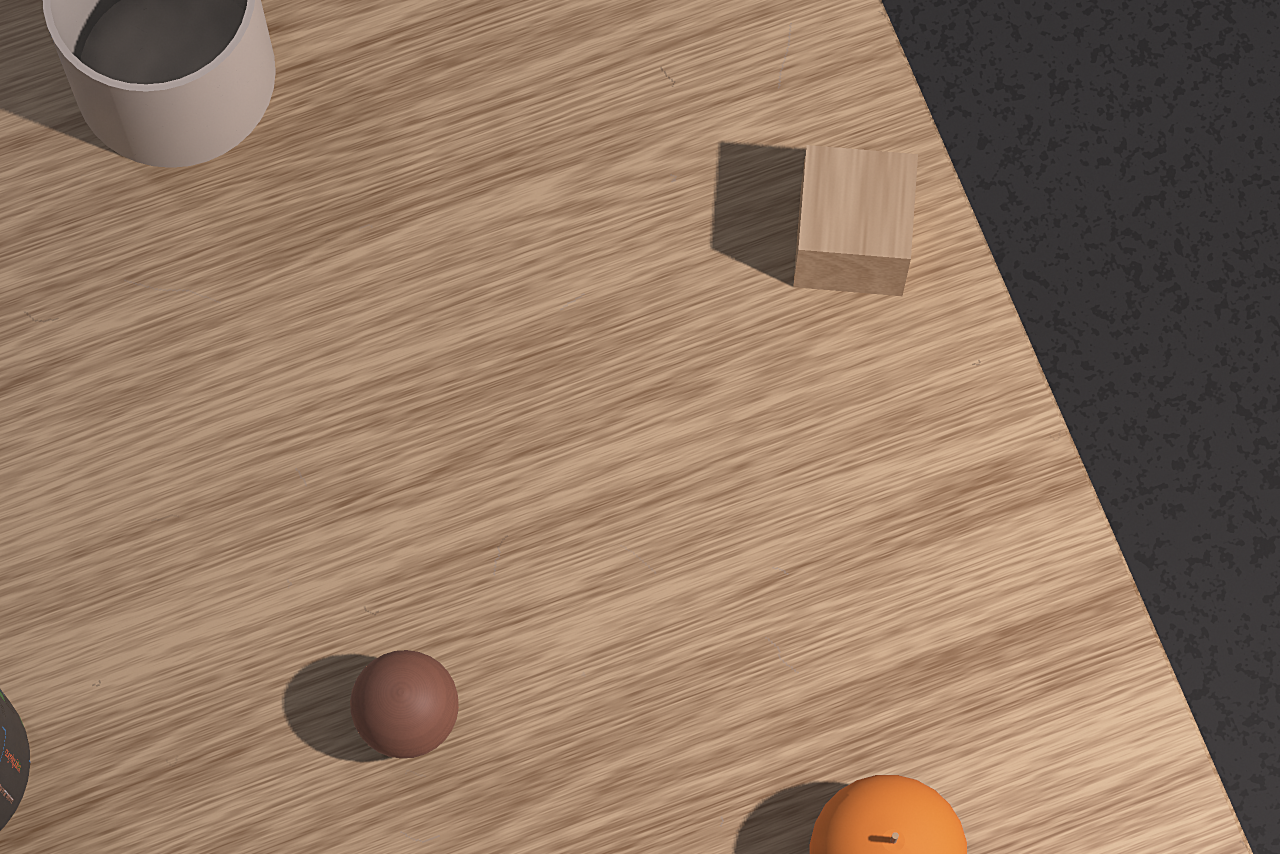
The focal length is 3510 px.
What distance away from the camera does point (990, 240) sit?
88.17 inches

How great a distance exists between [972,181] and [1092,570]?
2.851ft

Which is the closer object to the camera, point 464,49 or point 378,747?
point 378,747

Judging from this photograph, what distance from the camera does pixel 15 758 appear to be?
4.420 ft

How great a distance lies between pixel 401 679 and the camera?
4.439ft

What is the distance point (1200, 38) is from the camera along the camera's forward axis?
7.485 feet

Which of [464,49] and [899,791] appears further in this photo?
[464,49]

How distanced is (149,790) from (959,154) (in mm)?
1013

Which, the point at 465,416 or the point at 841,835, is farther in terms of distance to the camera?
the point at 465,416

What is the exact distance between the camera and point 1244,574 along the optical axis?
2175mm

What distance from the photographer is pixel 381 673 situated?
1.356 m

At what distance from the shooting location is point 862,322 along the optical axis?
1441 millimetres

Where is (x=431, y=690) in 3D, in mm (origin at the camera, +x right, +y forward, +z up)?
(-81, 1355, -102)

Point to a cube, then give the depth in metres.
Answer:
(855,220), 1.406 metres

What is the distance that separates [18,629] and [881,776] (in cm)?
34.9

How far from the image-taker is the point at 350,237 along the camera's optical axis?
145.1 cm

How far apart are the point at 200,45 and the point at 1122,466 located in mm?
892

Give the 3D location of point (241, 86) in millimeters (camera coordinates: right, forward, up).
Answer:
(-161, 1420, 138)
